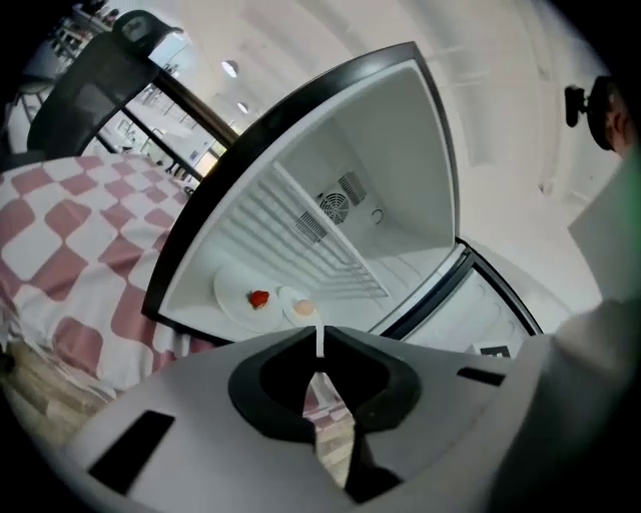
The z-distance from the camera to pixel (267, 218) is 319 millimeters.
The front-to-back separation from pixel (249, 325) back to pixel (397, 192) is 88 millimeters.
As far as I can tell, pixel (337, 197) is 349 millimeters from the camera.
The Euclidean distance from pixel (267, 218) to pixel (337, 197) measures 169 millimeters.
The distance between the lens and pixel (254, 224) is 315 millimeters.
Out of pixel (297, 146) and pixel (395, 276), the one further from the camera is pixel (395, 276).
